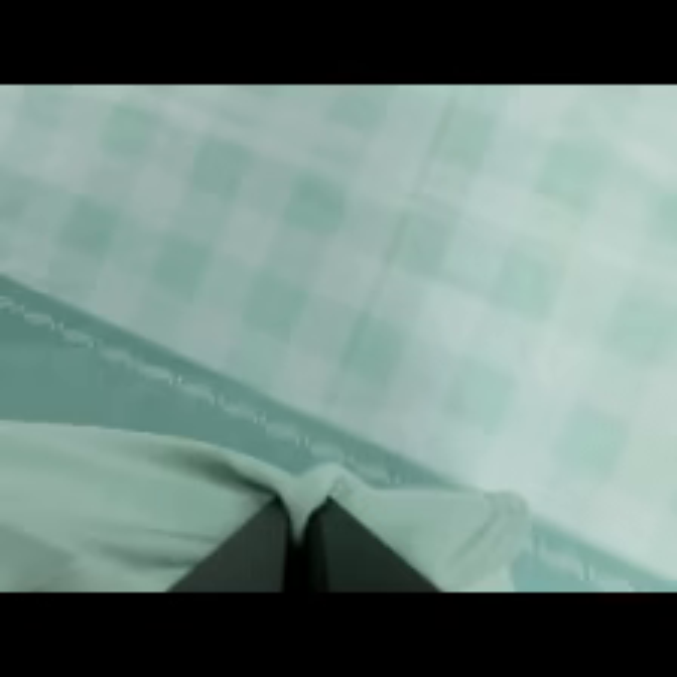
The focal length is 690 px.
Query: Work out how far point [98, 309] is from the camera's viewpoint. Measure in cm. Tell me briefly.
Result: Depth: 53.5 centimeters.
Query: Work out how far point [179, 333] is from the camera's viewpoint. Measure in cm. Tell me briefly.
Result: Depth: 52.4 centimeters.
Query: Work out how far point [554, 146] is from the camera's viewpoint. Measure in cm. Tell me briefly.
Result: Depth: 48.2 centimeters.
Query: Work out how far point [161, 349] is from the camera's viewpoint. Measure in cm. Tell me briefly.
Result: Depth: 52.5 centimeters.
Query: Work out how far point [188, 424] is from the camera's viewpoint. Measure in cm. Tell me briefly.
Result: Depth: 51.8 centimeters.
